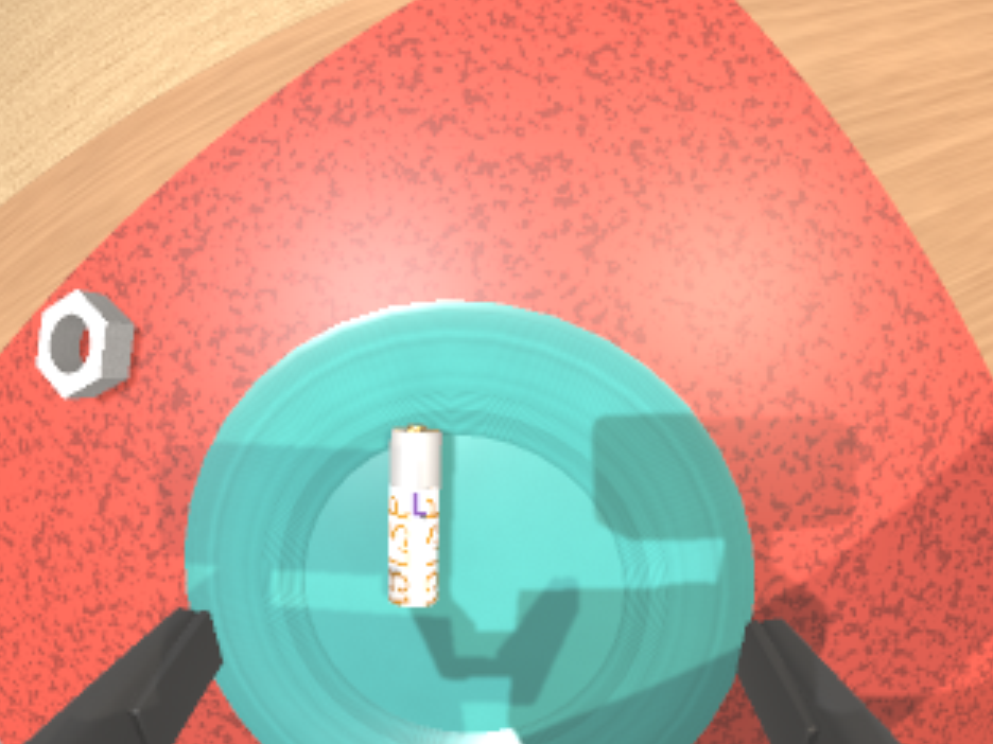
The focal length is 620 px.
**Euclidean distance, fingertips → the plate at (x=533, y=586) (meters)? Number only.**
0.088

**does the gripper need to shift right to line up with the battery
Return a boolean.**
False

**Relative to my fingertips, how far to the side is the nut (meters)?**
left by 0.151

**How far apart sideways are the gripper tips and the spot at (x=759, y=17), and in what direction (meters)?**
right by 0.094

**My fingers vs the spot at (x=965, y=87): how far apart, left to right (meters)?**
right by 0.184

